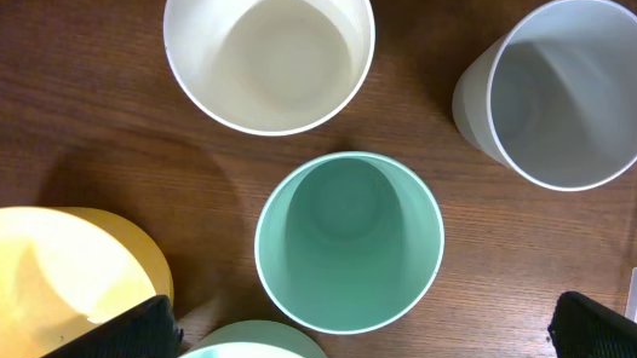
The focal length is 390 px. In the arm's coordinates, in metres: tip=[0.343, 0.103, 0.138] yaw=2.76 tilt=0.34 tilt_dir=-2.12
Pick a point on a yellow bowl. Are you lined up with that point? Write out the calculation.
Yellow bowl: at (73, 264)
Going straight down, the gripper lands at: (353, 203)
Error right in the picture ≈ -0.168 m
Error up in the picture ≈ -0.037 m
Picture right, in the arm's axes = (cos(yaw), sin(yaw)) = (cos(2.76), sin(2.76)) = (-0.928, 0.372)
Picture up, in the arm's axes = (-sin(yaw), cos(yaw)) = (-0.372, -0.928)
Move = error right × picture right + error up × picture up = -0.168 × (-0.928, 0.372) + (-0.037) × (-0.372, -0.928) = (0.170, -0.028) m
Goal = tip + move = (0.343, 0.103) + (0.170, -0.028) = (0.513, 0.075) m
Distance to move = √(0.170² + (-0.028)²) = 0.172 m
Lined up (within 0.02 m)? 0.172 ≥ 0.02, so no
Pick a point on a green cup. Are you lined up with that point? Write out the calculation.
Green cup: at (350, 231)
Going straight down, the gripper lands at: (353, 203)
Error right in the picture ≈ -0.001 m
Error up in the picture ≈ -0.018 m
Picture right, in the arm's axes = (cos(yaw), sin(yaw)) = (cos(2.76), sin(2.76)) = (-0.928, 0.372)
Picture up, in the arm's axes = (-sin(yaw), cos(yaw)) = (-0.372, -0.928)
Move = error right × picture right + error up × picture up = -0.001 × (-0.928, 0.372) + (-0.018) × (-0.372, -0.928) = (0.008, 0.016) m
Goal = tip + move = (0.343, 0.103) + (0.008, 0.016) = (0.351, 0.119) m
Distance to move = √(0.008² + 0.016²) = 0.018 m
Lined up (within 0.02 m)? 0.018 < 0.02, so yes
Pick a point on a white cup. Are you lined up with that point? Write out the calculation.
White cup: at (560, 92)
Going straight down, the gripper lands at: (353, 203)
Error right in the picture ≈ 0.116 m
Error up in the picture ≈ 0.067 m
Picture right, in the arm's axes = (cos(yaw), sin(yaw)) = (cos(2.76), sin(2.76)) = (-0.928, 0.372)
Picture up, in the arm's axes = (-sin(yaw), cos(yaw)) = (-0.372, -0.928)
Move = error right × picture right + error up × picture up = 0.116 × (-0.928, 0.372) + 0.067 × (-0.372, -0.928) = (-0.133, -0.019) m
Goal = tip + move = (0.343, 0.103) + (-0.133, -0.019) = (0.210, 0.084) m
Distance to move = √((-0.133)² + (-0.019)²) = 0.134 m
Lined up (within 0.02 m)? 0.134 ≥ 0.02, so no
